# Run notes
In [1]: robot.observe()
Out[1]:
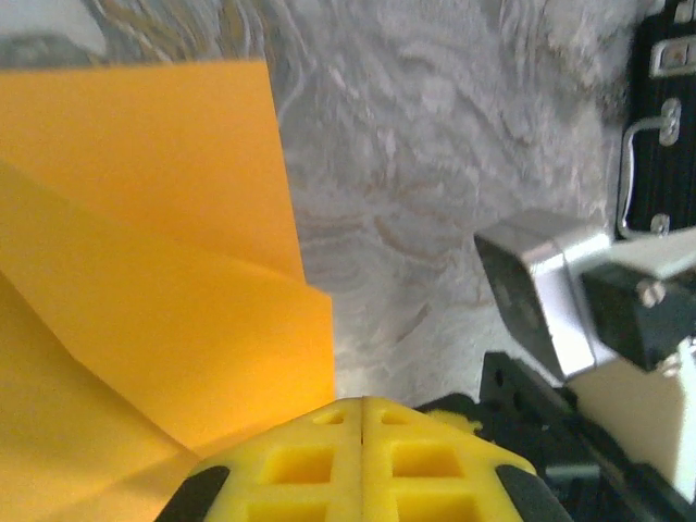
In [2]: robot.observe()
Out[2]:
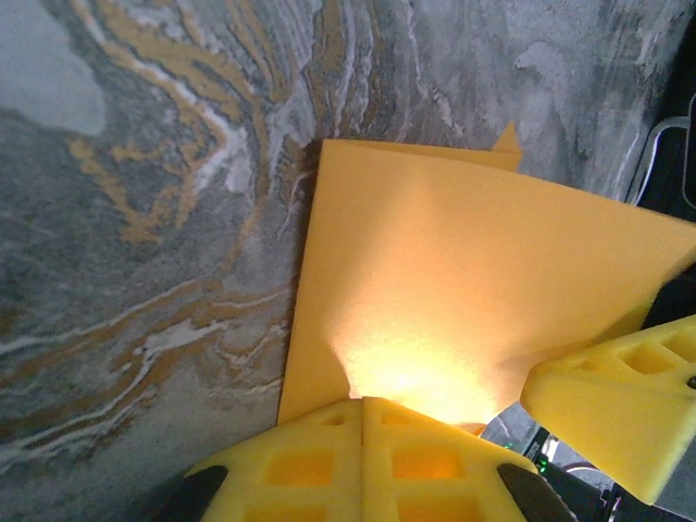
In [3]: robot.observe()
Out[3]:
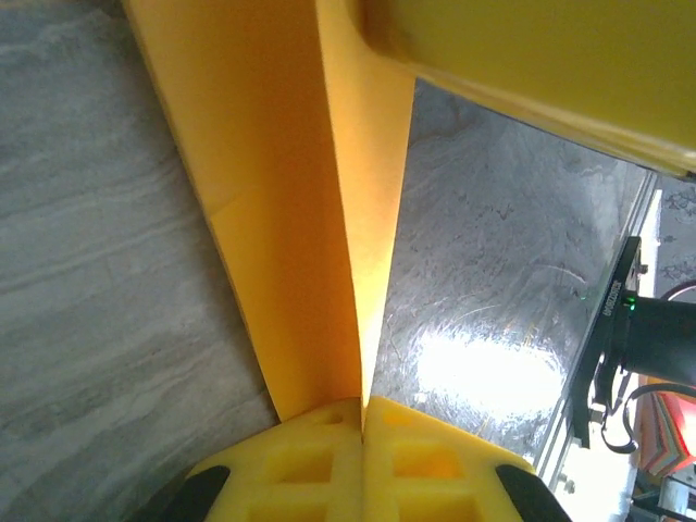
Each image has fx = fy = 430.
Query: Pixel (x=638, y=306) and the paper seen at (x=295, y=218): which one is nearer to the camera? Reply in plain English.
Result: In the depth comparison of pixel (x=638, y=306) and the paper seen at (x=295, y=218), the closer one is the paper seen at (x=295, y=218).
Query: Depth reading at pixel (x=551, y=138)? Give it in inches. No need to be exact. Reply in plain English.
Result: The depth of pixel (x=551, y=138) is 8 inches.
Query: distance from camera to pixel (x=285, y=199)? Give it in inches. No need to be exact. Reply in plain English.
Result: Looking through the camera, pixel (x=285, y=199) is about 3 inches away.
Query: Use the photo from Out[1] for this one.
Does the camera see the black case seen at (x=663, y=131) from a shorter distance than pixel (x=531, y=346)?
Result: No
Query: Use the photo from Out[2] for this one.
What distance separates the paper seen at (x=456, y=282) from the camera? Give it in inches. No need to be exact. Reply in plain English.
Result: From where the picture was taken, the paper seen at (x=456, y=282) is about 4 inches away.
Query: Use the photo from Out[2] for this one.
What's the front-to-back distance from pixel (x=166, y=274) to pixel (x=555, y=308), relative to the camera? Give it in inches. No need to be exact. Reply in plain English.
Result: Relative to pixel (x=166, y=274), pixel (x=555, y=308) is further back by 3 inches.
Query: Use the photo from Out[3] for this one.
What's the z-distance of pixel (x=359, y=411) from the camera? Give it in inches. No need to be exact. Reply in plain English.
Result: The camera is separated from pixel (x=359, y=411) by 3 inches.
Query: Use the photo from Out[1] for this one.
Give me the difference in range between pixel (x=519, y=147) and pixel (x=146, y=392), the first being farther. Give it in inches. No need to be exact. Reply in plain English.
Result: The difference in camera distance, pixel (x=519, y=147) minus pixel (x=146, y=392), is 5 inches.
